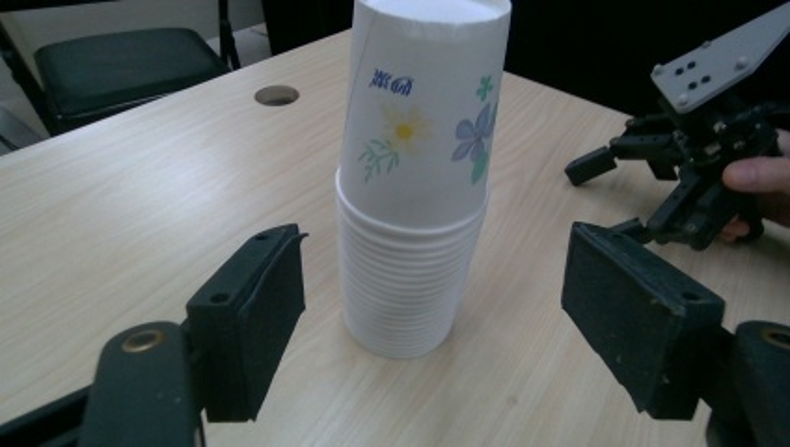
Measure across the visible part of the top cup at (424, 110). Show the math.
Physical size ≈ 5.4 cm
Edge pixels: (349, 104), (494, 117)
Size in the image = √((494 - 349)² + (117 - 104)²) = 146 px
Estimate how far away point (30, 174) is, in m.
0.336
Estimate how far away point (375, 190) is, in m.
0.161
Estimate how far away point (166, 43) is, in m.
1.077
